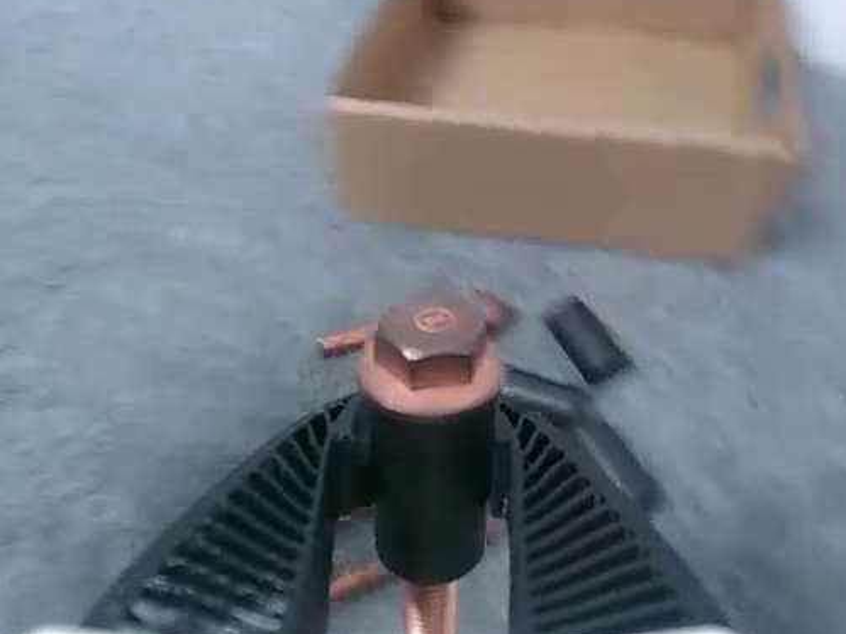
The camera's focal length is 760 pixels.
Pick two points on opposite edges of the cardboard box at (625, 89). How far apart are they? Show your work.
True span ≈ 19.7 cm
Endpoints: (341, 72), (796, 100)
Span in the image = √((796 - 341)² + (100 - 72)²) = 456 px
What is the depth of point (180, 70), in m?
0.45
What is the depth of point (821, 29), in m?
0.43
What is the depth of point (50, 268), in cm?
34.6
